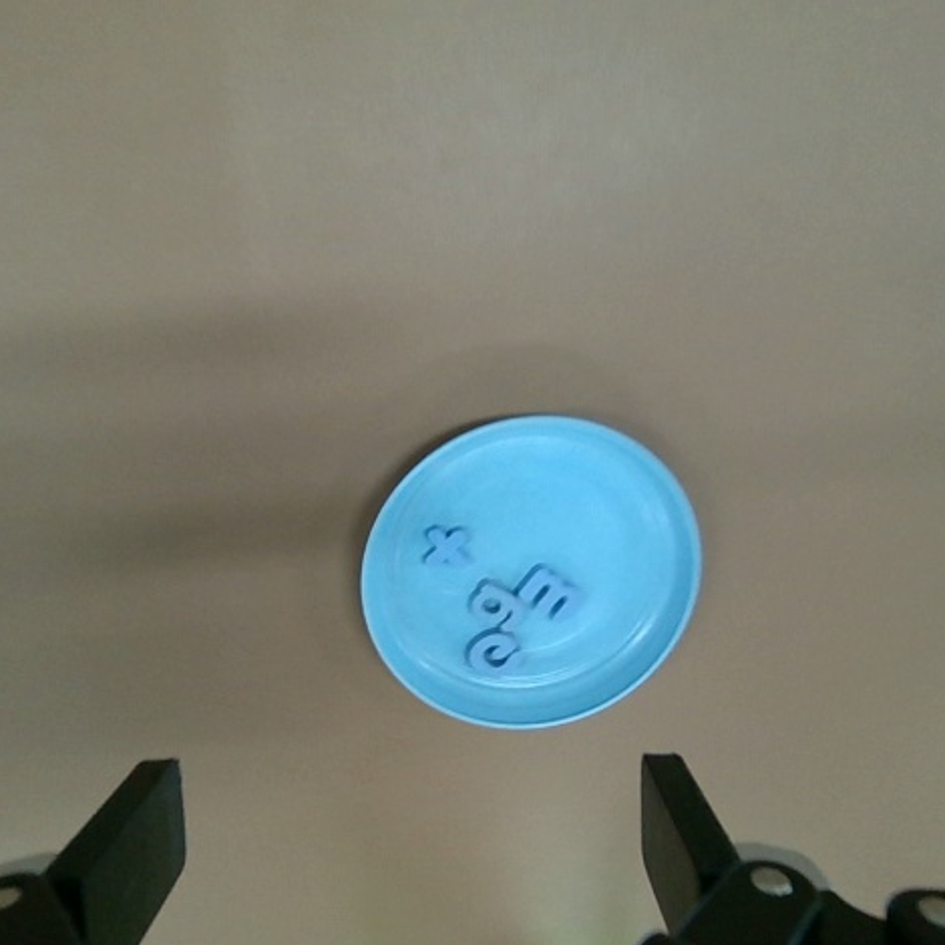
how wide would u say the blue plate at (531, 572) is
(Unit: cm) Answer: 19.6 centimetres
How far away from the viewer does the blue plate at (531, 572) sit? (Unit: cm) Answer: 46.7 centimetres
